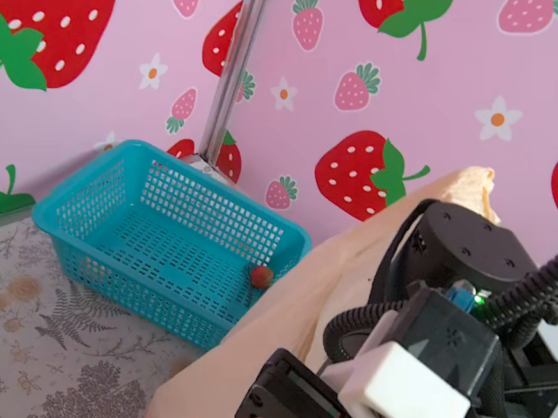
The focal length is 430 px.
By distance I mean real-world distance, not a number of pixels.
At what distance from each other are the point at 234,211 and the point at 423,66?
1.257 ft

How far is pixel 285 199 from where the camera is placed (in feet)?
3.129

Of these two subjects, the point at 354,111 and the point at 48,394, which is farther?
the point at 354,111

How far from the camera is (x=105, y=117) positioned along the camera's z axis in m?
0.731

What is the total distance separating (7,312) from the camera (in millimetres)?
534

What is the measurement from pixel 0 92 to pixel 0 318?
27.6 cm

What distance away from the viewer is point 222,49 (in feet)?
2.880

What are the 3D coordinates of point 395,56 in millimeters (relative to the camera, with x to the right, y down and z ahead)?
(193, -236, 738)

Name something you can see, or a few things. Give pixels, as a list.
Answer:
- rectangular blue mesh plastic basket [138, 206]

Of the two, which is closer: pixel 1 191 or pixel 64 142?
pixel 1 191

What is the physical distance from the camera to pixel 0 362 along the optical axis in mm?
486

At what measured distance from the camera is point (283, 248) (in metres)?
0.740

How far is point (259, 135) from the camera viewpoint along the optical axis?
0.946 m

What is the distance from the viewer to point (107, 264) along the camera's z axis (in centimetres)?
52.3

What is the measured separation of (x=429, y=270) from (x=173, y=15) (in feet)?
2.131

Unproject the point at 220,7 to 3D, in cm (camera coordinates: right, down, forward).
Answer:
(-11.0, -34.3, 80.6)

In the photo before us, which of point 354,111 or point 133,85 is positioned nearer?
point 133,85

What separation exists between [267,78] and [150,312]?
20.36 inches
